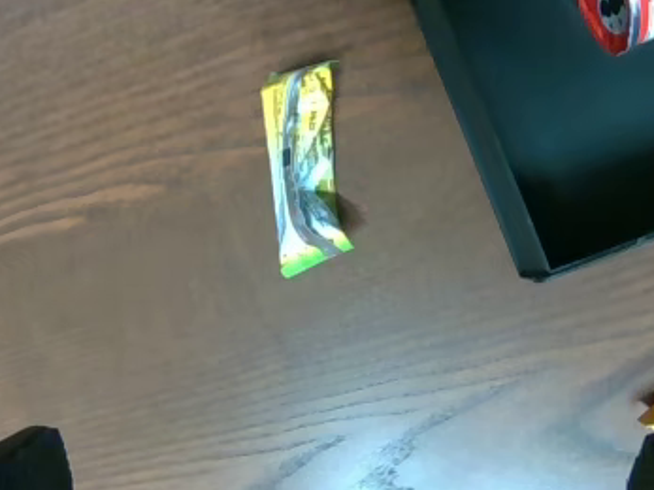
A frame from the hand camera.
For alignment with the green packet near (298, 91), what lateral step should the arm take? Reply in plain English. Taken left-right from the claw, the green packet is located 26 mm left.
Is the box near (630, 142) positioned to the left or right of the gripper in this frame? Reply in plain English. To line up with the box, the gripper must shift right.
